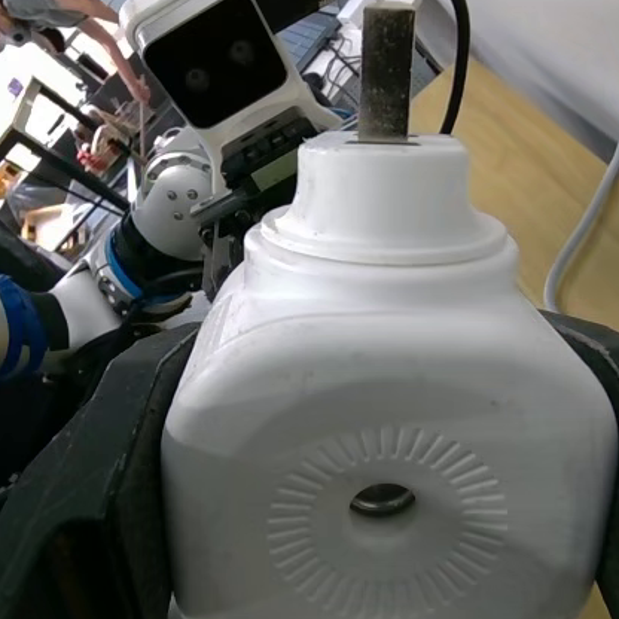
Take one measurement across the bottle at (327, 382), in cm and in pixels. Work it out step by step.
Actual size ~ 5.0 cm
Endpoints: (180, 382), (598, 382)
Apparent size = 598 - 180 = 418 px
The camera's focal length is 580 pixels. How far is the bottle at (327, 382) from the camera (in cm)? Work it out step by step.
Distance = focal length * actual size / apparent size = 580 * 5.0 / 418 = 6.9 cm
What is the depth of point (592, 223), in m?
0.41
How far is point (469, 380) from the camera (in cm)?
6.5
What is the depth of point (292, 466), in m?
0.07
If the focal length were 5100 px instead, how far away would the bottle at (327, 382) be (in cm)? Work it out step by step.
Distance = focal length * actual size / apparent size = 5100 * 5.0 / 418 = 61.0 cm
